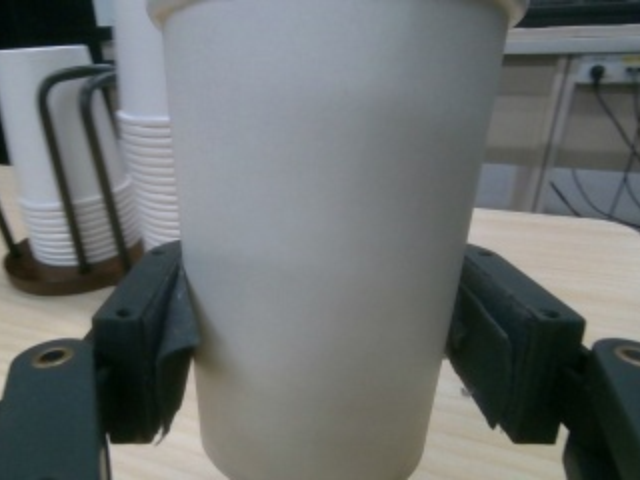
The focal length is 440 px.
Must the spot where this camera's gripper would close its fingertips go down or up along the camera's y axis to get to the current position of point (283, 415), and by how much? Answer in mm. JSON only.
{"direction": "down", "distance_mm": 24}

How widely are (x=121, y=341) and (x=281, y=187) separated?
32mm

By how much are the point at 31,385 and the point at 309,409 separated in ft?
0.141

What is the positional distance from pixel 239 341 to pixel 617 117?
1.611 metres

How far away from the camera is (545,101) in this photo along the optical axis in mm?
1429

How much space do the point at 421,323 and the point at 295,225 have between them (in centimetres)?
2.9

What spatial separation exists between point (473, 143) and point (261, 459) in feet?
0.217

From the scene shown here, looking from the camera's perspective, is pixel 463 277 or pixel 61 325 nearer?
pixel 463 277

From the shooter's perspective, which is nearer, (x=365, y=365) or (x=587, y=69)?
(x=365, y=365)

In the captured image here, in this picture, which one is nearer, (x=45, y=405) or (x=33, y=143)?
(x=45, y=405)

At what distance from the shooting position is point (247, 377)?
0.075m

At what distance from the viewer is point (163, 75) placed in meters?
0.199

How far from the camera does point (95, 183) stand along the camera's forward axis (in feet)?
0.850

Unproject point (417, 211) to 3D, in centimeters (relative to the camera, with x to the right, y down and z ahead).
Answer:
(1.4, -0.4, 6.6)

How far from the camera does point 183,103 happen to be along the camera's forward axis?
6.6cm

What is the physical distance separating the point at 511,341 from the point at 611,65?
1560 mm

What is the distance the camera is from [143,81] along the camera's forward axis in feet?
0.661

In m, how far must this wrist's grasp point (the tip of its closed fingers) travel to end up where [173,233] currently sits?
0.142

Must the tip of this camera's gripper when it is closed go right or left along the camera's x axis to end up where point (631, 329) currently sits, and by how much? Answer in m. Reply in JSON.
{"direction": "right", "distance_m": 0.161}

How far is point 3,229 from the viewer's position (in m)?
0.272

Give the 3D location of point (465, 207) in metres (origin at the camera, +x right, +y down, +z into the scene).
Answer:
(0.023, -0.005, 0.073)

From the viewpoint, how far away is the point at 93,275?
265 millimetres

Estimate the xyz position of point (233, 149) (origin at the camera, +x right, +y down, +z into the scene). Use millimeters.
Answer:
(-13, -13, 62)

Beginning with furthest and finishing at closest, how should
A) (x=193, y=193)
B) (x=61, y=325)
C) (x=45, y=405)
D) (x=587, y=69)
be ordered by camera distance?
(x=587, y=69), (x=61, y=325), (x=193, y=193), (x=45, y=405)

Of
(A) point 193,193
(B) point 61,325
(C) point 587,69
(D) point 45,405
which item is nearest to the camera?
(D) point 45,405

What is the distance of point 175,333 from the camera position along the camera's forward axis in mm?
69

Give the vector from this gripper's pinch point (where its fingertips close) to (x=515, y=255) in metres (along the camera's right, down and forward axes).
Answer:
(0.135, 0.004, 0.198)
